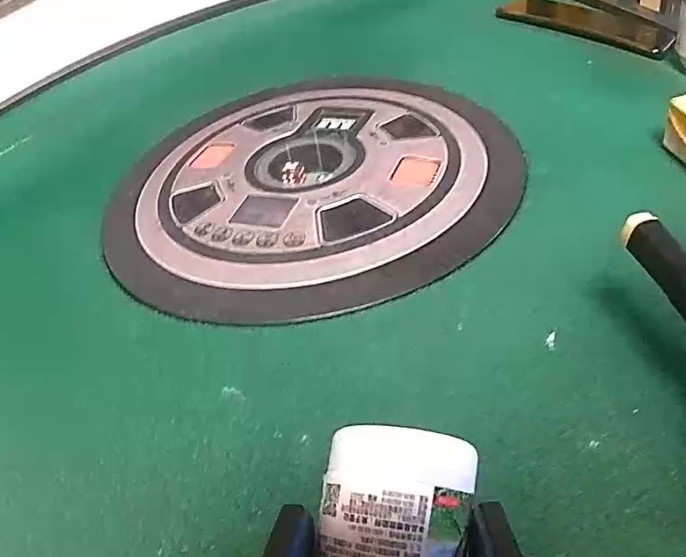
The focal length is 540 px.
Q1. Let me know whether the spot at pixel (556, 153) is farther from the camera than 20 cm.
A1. yes

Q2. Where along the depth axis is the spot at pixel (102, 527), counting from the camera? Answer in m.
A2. 0.159

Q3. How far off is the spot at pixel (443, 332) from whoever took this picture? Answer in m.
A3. 0.198

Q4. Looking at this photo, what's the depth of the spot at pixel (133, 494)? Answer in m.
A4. 0.167

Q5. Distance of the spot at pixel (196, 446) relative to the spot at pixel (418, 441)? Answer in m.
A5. 0.101

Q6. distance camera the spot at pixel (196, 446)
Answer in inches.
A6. 7.0

